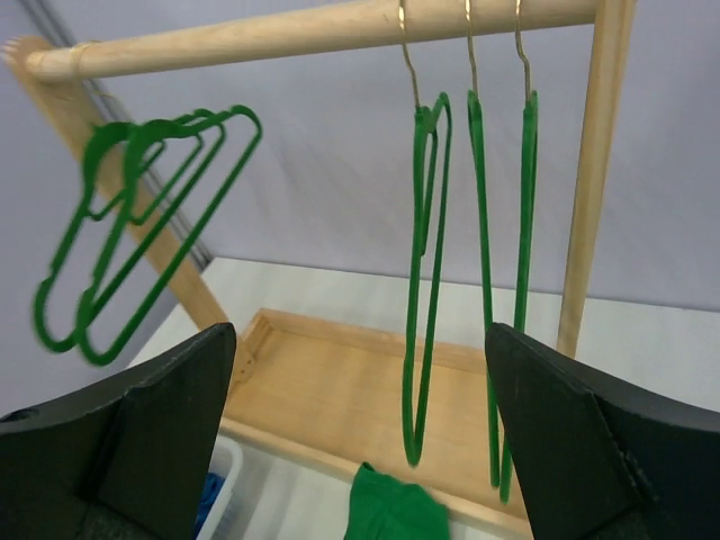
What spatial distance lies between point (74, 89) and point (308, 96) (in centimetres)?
31.2

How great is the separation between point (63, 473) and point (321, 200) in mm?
780

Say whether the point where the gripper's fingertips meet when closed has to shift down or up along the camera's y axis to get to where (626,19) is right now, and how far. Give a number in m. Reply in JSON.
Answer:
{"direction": "up", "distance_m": 0.145}

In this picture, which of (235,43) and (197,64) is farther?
(197,64)

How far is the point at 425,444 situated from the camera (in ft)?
2.116

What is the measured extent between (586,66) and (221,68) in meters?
0.522

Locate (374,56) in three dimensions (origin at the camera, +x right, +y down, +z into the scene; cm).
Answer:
(1.3, -29.2, 58.6)

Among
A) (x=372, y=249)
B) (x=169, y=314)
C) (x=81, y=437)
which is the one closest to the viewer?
(x=81, y=437)

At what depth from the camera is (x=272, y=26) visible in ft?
0.980

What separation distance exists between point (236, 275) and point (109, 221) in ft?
0.934

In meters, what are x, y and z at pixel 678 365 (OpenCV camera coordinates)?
(0.466, 0.134, 0.645)

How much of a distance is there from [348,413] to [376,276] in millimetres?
312

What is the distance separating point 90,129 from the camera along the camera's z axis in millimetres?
480

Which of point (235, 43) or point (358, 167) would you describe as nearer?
point (235, 43)

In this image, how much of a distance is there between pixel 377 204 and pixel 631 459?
0.731 m

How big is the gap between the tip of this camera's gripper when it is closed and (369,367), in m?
0.628

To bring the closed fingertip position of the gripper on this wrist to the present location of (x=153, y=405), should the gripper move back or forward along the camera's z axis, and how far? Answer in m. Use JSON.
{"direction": "back", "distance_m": 0.057}

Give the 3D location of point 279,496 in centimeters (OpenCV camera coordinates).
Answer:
(-12.5, 32.5, 64.2)

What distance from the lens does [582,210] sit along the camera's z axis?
29.2 centimetres

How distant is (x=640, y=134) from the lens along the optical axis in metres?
0.543

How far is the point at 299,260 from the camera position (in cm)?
99.4

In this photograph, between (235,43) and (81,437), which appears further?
(235,43)

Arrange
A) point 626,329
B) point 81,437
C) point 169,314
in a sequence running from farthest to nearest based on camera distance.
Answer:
point 169,314 > point 626,329 > point 81,437

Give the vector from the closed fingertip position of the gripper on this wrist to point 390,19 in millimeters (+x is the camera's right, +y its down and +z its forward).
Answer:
(18, -172, 112)

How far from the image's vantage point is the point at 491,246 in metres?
0.759

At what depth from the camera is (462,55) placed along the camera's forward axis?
547mm

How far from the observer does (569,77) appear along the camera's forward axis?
52.4 centimetres
